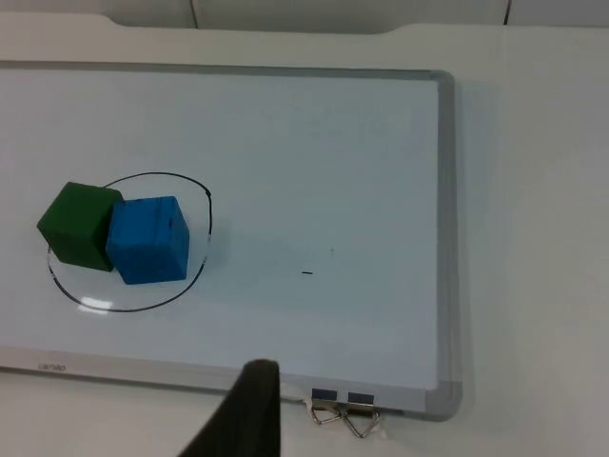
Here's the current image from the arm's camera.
At what distance from the camera does the whiteboard located at [316, 161] appear? -> 21.9 inches
Find the true width of the metal binder clip located at [360, 405]. -> 0.9 inches
How far does the circle located at [100, 292] lie from the point of view of this shot? -> 18.6 inches
